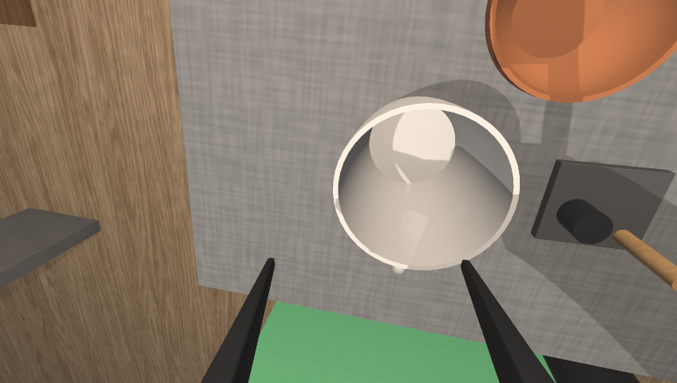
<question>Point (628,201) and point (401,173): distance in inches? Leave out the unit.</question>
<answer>7.3</answer>
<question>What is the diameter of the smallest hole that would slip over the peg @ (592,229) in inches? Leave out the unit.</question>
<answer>1.1</answer>
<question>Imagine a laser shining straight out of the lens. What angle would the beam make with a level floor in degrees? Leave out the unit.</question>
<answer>65</answer>
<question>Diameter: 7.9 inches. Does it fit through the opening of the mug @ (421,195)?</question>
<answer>no</answer>
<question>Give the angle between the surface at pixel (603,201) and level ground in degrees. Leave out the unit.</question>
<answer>0</answer>
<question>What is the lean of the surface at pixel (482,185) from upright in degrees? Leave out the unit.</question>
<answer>4</answer>
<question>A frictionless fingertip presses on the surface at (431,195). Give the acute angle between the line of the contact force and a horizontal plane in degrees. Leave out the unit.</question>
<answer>6</answer>
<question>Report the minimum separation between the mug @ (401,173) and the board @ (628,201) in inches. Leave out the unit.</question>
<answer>3.1</answer>
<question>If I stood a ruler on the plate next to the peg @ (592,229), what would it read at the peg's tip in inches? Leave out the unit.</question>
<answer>1.1</answer>
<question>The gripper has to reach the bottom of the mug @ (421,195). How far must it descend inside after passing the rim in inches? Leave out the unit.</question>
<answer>4.6</answer>
